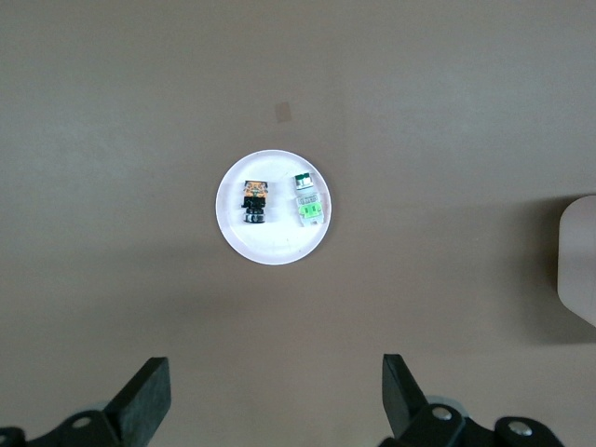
By how much, and which way, is the white plate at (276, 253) off to the side of the gripper? (Unit: inches) Use signs: + is right. Answer: -1.3
The orange switch: still ahead of the fingertips after they advance 40 inches in the direction they face? Answer: No.
Tell me the sideways distance I'd have to cover to line up with the orange switch. (Unit: inches) Count right as positive. Answer: -2.5
Forward gap along the tool axis between gripper tips and the white plate? (Unit: inches) Answer: 17.3
